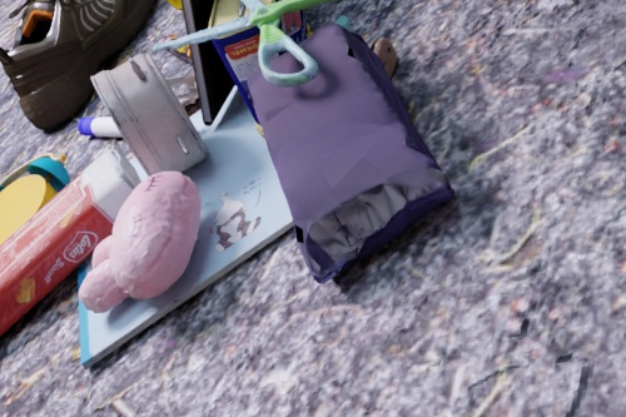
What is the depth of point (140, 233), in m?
0.768
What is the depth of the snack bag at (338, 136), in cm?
73.3
